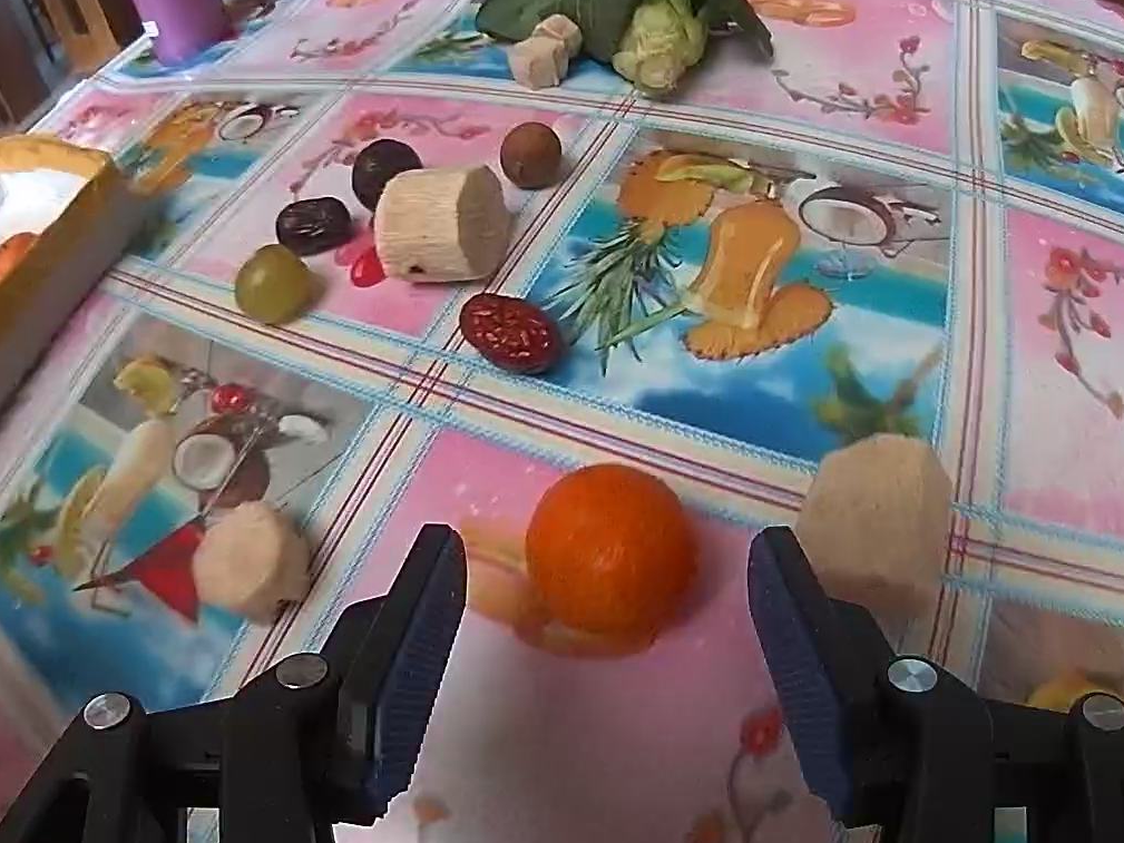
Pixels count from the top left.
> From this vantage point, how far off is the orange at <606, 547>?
It's roughly 4.9 in from the lens.
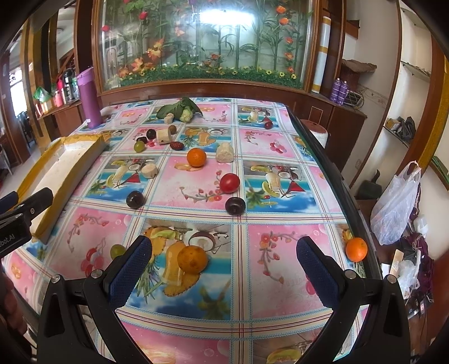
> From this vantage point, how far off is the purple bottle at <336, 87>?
It's roughly 38.9 in from the lens.
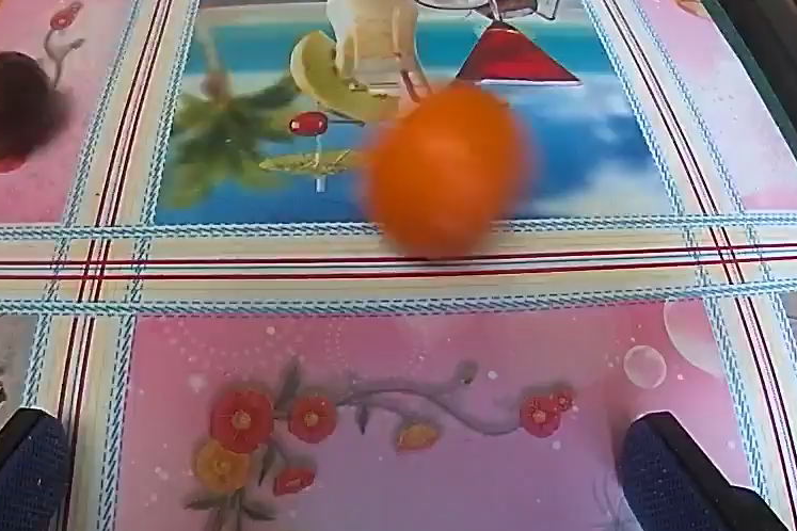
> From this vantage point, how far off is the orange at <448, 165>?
It's roughly 4.7 in from the lens.
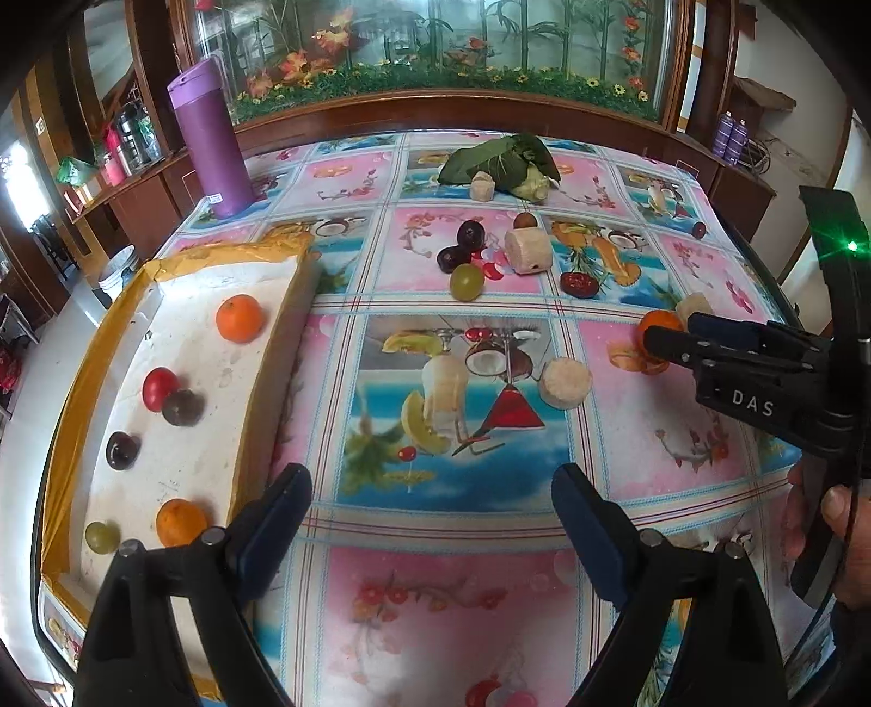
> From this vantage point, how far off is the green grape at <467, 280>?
It's roughly 8.4 in from the lens.
